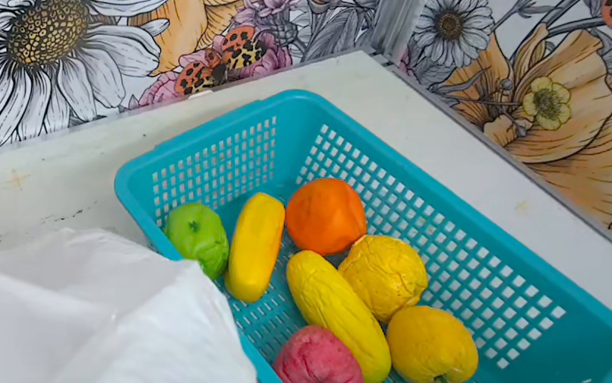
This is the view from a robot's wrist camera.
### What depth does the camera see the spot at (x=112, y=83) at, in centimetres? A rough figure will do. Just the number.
64

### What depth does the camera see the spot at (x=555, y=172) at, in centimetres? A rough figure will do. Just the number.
84

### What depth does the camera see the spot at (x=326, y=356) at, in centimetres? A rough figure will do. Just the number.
44

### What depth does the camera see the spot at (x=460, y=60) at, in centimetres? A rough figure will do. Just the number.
89

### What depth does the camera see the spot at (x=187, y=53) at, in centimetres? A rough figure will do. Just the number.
70

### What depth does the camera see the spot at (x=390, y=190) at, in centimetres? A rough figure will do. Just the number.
57

